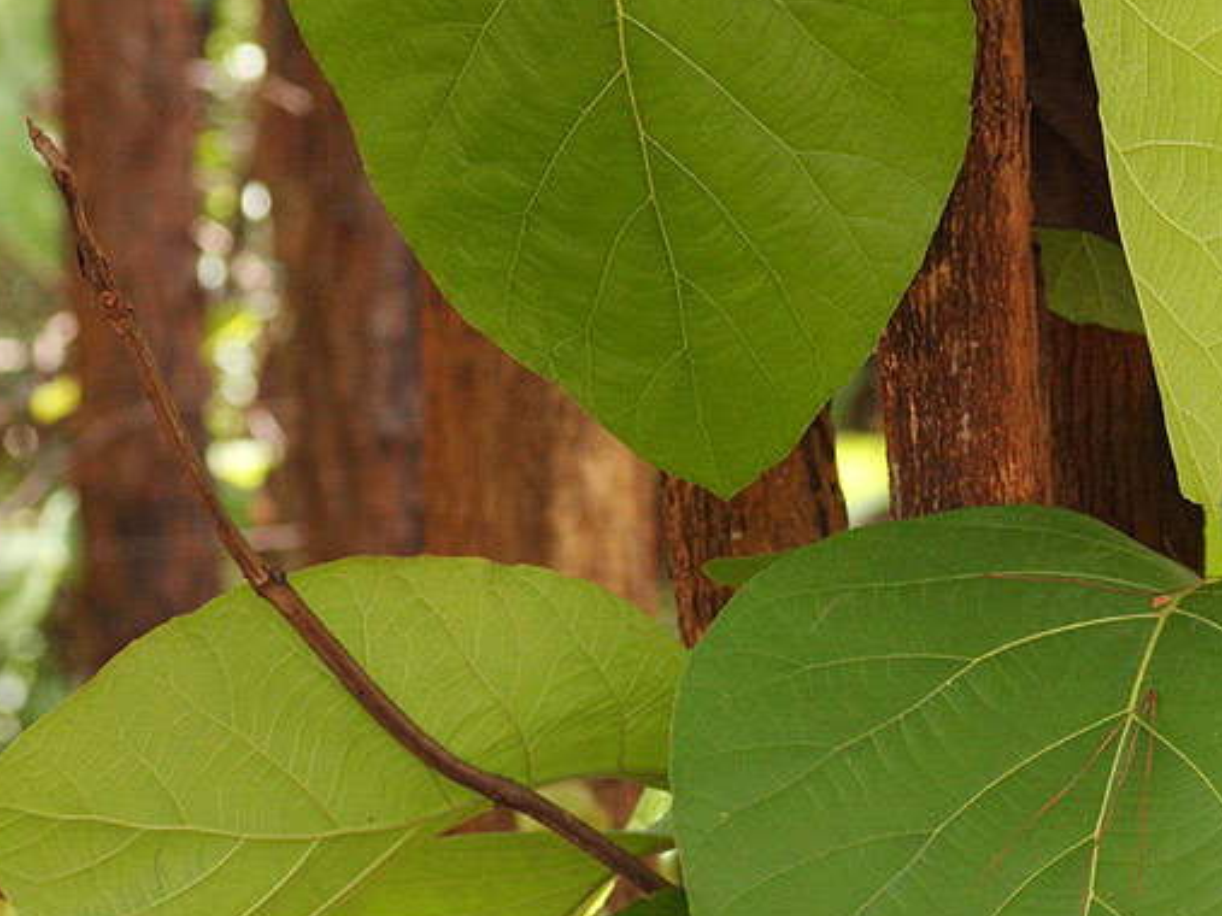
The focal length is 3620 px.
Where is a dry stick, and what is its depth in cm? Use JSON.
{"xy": [283, 584], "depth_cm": 92.4}
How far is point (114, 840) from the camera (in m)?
0.916
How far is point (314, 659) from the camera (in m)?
0.943
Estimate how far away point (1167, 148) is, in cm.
79.3
